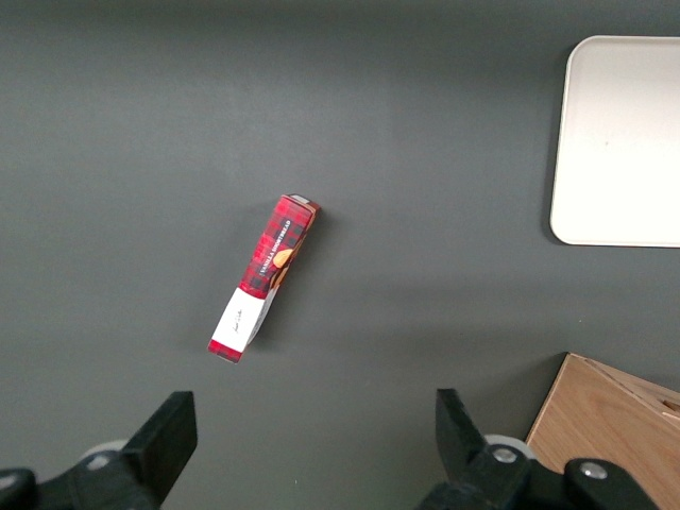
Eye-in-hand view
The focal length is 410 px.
Which of these two is further from the camera: the point at 472,477, the point at 18,123?
the point at 18,123

In this picture, how far from the camera is the point at 289,78?
approx. 0.525 m

Let me know the depth of the point at 494,282.
approx. 0.573 m

What depth does the camera see the point at 362,60 at?
approx. 0.522 m

